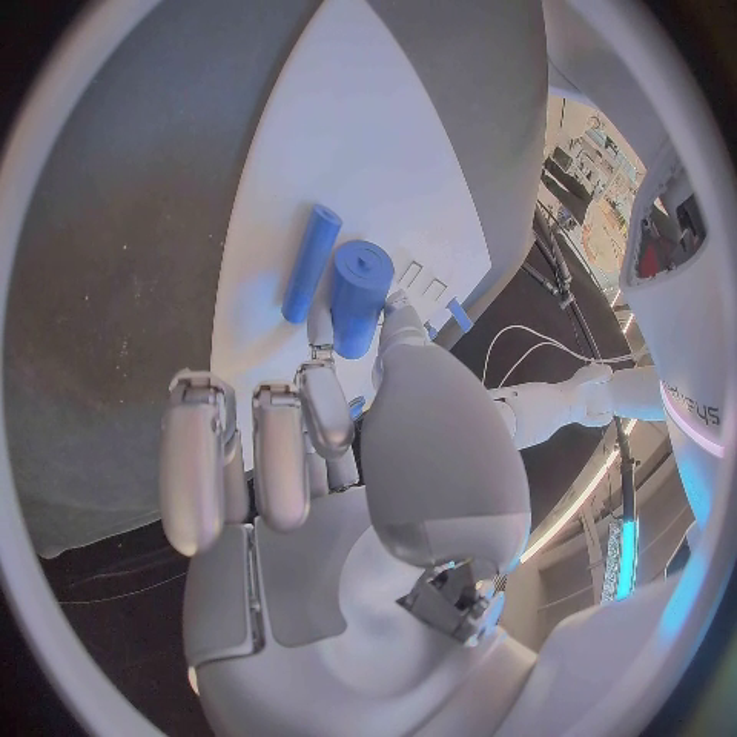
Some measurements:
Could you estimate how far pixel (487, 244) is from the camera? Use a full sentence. Pixel (487, 244) is at a depth of 0.235 meters.
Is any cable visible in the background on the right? Yes, a thin white cable curves through the background on the right.
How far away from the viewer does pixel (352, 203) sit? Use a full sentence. From the lens, pixel (352, 203) is about 0.091 meters away.
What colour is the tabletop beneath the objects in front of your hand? White
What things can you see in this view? I can see my robotic hand, blue cylindrical objects, a white table, a dark floor, white cables and another robotic arm.
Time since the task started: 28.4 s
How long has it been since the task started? 28.4 s
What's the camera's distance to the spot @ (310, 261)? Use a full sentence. The z-distance from the camera to the spot @ (310, 261) is 0.085 meters.
